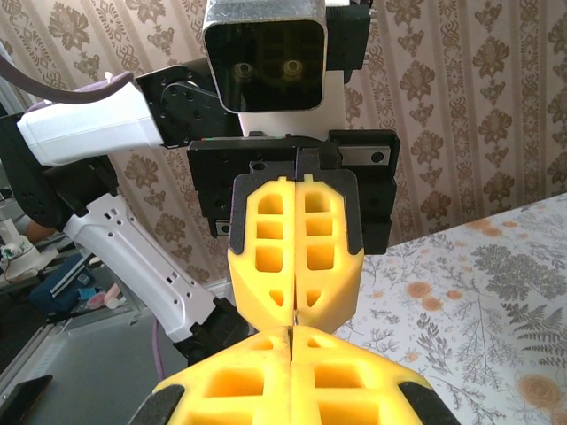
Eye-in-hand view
distance camera to the surface at x=37, y=337 = 817mm
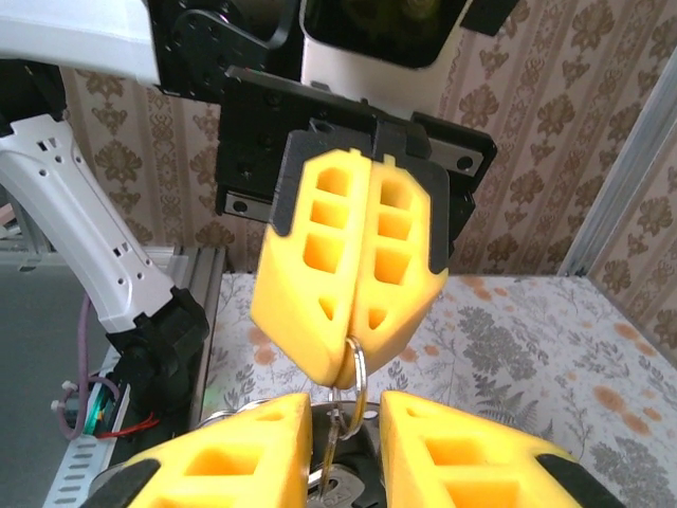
distance camera to the surface at x=222, y=479 = 60mm
